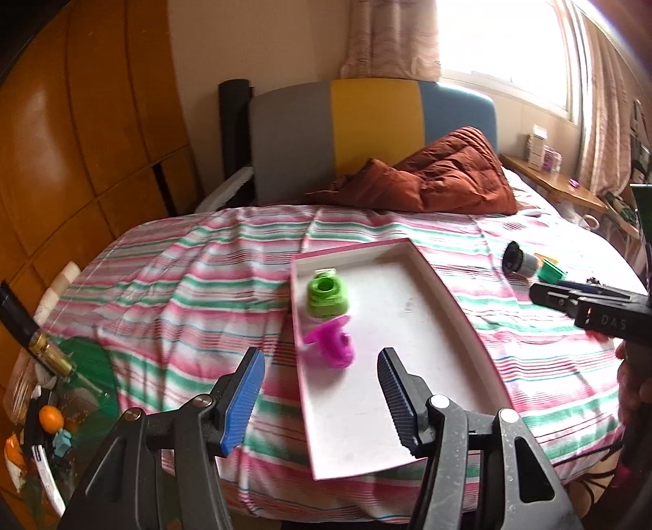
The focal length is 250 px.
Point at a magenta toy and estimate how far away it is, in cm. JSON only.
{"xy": [332, 345], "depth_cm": 24.0}
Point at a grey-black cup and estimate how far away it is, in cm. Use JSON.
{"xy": [520, 261], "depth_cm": 30.8}
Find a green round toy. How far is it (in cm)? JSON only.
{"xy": [326, 294], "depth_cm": 28.2}
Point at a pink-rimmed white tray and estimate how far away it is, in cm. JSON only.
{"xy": [412, 326], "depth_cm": 28.0}
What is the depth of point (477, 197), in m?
0.46
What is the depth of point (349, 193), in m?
0.50
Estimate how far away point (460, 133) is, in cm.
59.5
